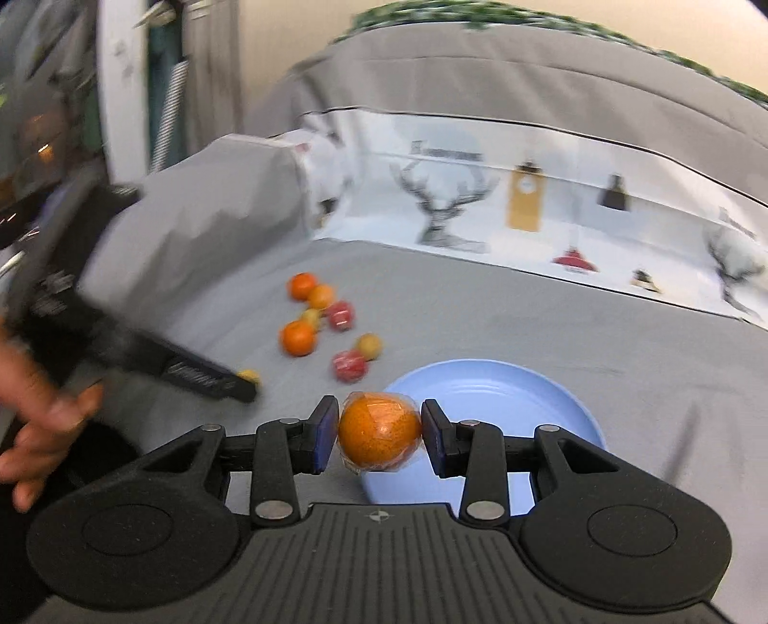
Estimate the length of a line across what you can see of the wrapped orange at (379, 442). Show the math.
Physical size ≈ 3.2 cm
Endpoints: (379, 392), (379, 471)
Size in pixels = 471 − 392 = 79 px
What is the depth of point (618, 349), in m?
0.374
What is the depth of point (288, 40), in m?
0.769
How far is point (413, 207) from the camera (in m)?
0.655
